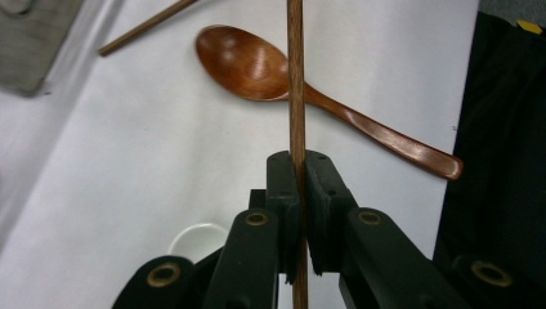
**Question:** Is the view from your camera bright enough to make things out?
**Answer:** Yes, it's bright enough.

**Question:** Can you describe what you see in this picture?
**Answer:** Dark gripper jaws hold a thin brown wooden stick above a white surface, with a shiny wooden spoon, part of another stick and part of a round white object also in view.

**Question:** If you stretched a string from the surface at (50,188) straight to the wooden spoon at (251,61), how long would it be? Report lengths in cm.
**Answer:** 14.2 centimetres

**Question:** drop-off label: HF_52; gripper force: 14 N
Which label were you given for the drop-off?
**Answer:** HF_52

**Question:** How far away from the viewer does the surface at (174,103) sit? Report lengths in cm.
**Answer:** 17.9 centimetres

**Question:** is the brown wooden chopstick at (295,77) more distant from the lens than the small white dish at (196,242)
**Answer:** no

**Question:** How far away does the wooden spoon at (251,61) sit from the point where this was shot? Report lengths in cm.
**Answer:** 16.8 centimetres

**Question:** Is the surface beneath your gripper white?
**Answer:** Yes, it's white.

